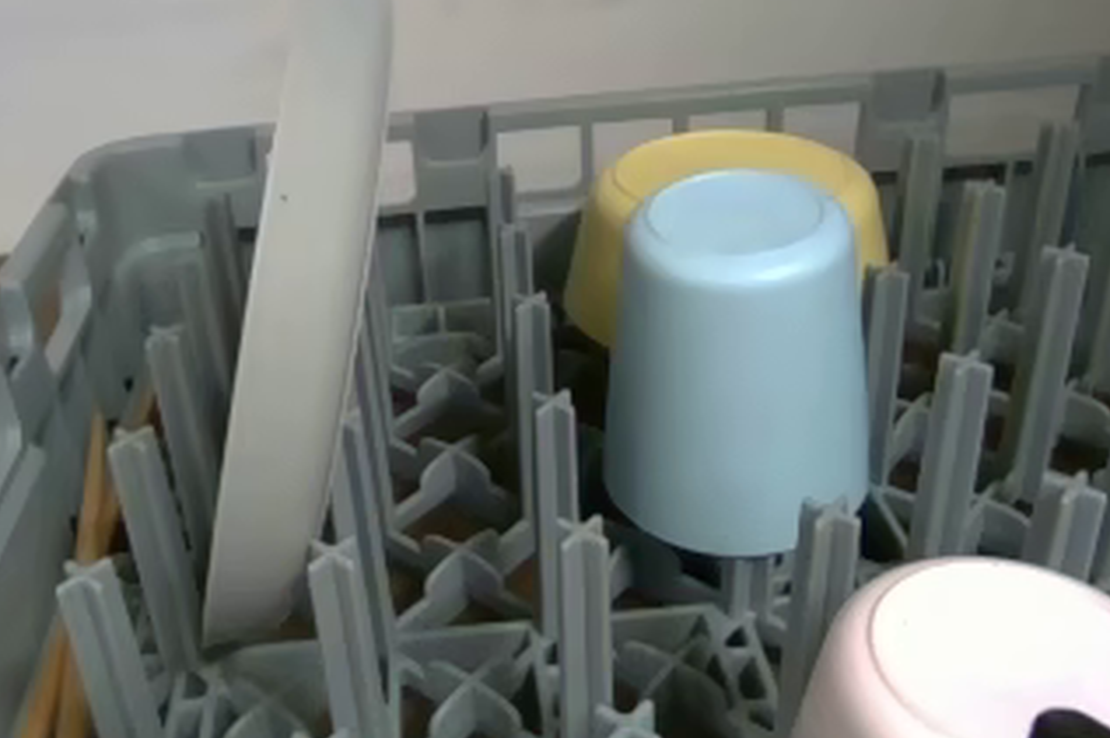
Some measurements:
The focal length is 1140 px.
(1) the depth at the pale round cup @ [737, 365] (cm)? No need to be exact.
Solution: about 28 cm
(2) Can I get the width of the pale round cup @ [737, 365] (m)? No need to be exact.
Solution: about 0.06 m
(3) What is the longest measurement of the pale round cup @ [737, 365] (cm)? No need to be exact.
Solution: about 10 cm
